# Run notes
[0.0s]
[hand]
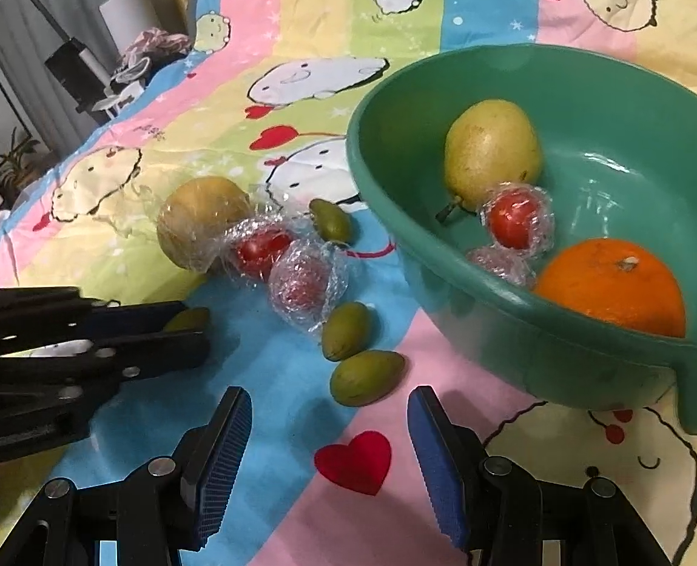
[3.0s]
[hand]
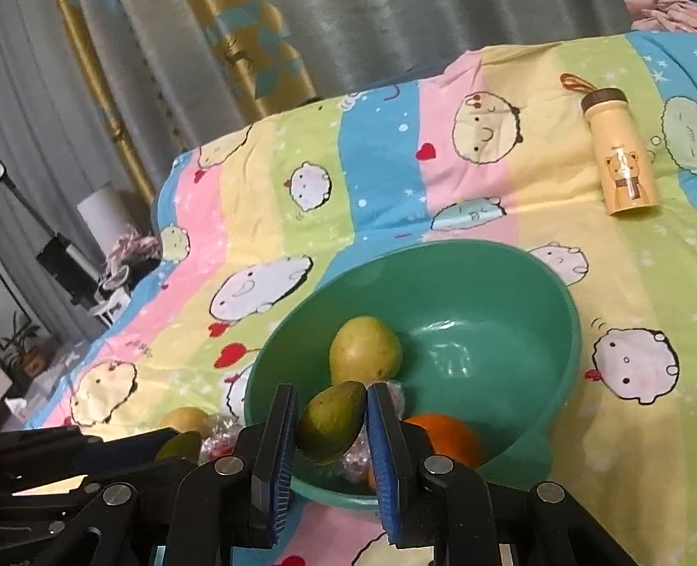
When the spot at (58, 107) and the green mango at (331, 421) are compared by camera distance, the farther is the spot at (58, 107).
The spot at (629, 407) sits 17.7 cm from the camera.
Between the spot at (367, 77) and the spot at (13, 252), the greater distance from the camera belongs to the spot at (13, 252).
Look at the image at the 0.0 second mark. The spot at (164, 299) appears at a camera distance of 20.2 cm.
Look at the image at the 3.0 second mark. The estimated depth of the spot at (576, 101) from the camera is 36.2 cm.
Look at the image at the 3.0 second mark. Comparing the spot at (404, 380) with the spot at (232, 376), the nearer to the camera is the spot at (404, 380).
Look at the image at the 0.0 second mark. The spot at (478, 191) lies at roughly 17.6 cm from the camera.
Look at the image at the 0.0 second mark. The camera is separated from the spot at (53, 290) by 15.3 cm.
